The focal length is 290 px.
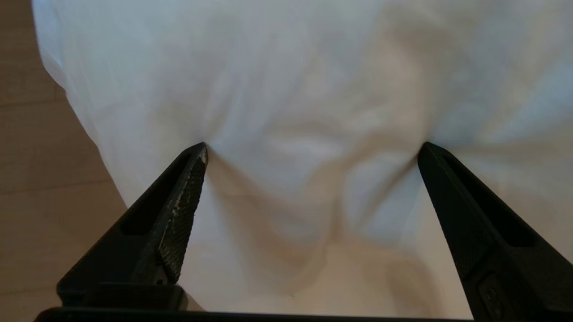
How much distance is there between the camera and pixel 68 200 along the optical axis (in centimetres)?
59.2

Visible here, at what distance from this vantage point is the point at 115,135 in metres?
0.143

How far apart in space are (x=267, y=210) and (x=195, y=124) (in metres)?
0.054

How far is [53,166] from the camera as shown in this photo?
0.594 m

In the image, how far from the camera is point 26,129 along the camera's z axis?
0.594 m

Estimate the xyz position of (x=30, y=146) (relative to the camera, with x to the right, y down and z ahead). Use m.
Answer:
(-0.527, -0.039, 0.592)

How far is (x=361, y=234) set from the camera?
0.462 ft

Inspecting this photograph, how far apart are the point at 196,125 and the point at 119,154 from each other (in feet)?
0.145

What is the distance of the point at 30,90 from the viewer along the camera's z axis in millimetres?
604

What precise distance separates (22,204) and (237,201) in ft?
2.208

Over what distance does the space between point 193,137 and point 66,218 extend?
620 mm

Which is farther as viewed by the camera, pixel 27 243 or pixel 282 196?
pixel 27 243

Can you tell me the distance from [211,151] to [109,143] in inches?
2.13

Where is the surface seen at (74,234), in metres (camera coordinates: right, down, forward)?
(-0.434, 0.143, 0.590)

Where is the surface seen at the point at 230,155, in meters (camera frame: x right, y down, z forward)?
(-0.026, -0.004, 0.137)

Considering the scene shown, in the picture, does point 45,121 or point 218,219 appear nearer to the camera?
point 218,219

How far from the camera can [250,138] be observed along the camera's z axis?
0.131 metres

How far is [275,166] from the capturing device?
132 millimetres

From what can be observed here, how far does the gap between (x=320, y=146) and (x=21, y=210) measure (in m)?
0.721

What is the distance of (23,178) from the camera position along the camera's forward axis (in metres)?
0.586

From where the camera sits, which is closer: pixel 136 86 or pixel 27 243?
pixel 136 86
